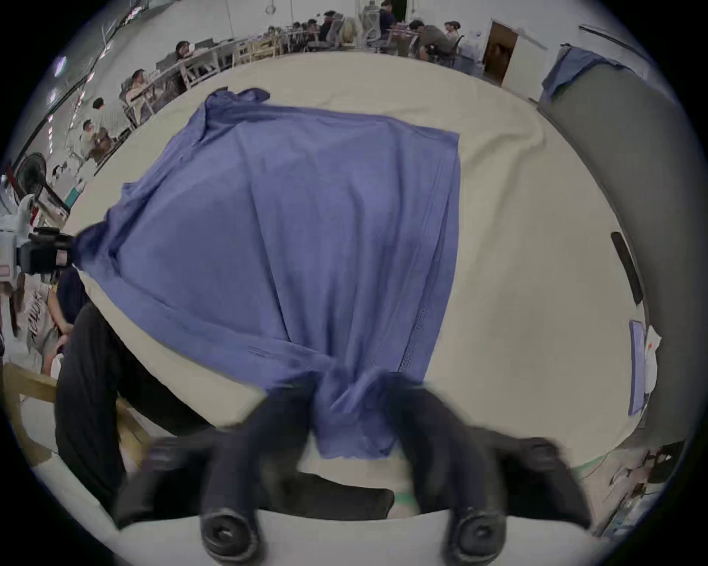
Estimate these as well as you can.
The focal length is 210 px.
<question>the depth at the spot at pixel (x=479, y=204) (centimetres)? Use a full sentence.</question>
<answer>In this image, the depth of the spot at pixel (x=479, y=204) is roughly 18.9 centimeters.</answer>
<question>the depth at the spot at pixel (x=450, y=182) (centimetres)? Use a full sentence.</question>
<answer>In this image, the depth of the spot at pixel (x=450, y=182) is roughly 19.9 centimeters.</answer>
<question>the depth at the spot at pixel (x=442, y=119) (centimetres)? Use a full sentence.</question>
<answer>In this image, the depth of the spot at pixel (x=442, y=119) is roughly 27.3 centimeters.</answer>
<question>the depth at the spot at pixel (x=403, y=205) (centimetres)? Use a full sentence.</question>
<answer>In this image, the depth of the spot at pixel (x=403, y=205) is roughly 18.2 centimeters.</answer>
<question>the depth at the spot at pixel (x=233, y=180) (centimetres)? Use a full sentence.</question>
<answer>In this image, the depth of the spot at pixel (x=233, y=180) is roughly 19.4 centimeters.</answer>
